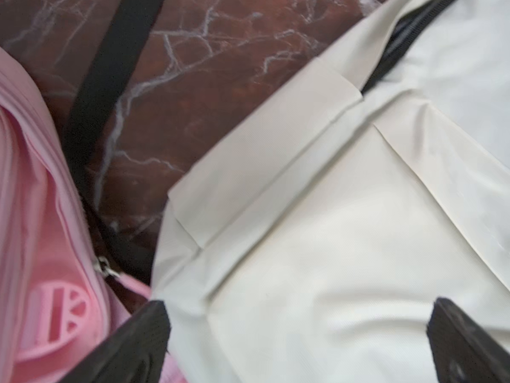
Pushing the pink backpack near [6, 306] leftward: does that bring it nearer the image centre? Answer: No
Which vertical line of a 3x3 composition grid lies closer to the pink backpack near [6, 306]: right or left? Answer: Left
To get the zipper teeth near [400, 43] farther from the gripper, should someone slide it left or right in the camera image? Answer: Right
